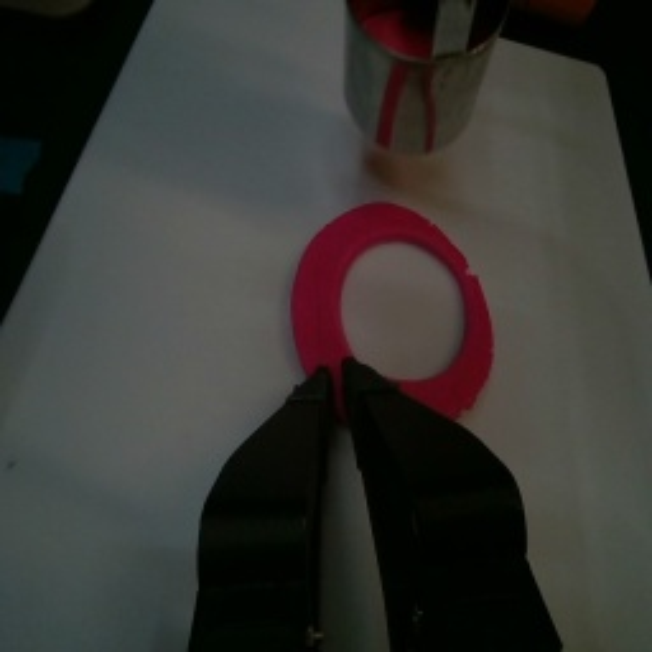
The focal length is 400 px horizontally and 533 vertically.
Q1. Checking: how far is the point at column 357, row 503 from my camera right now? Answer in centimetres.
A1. 13.6 cm

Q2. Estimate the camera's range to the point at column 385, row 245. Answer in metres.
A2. 0.175 m

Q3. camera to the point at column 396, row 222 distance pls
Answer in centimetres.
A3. 17.4 cm

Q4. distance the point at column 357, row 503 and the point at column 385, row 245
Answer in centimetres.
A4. 8.3 cm

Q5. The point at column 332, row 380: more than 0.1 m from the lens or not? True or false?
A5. true

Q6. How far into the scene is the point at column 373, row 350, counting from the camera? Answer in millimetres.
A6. 158 mm

